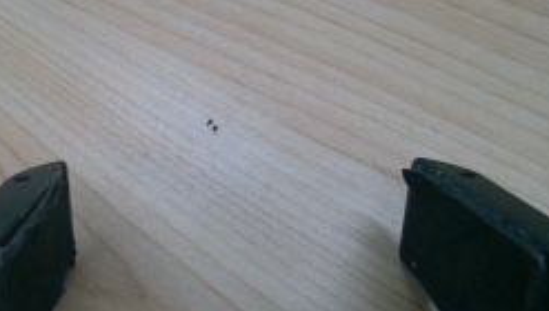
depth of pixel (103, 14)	5.3 in
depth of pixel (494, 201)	3.0 in
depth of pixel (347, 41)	5.5 in
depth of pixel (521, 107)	5.4 in
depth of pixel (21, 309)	2.5 in
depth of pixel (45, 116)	4.5 in
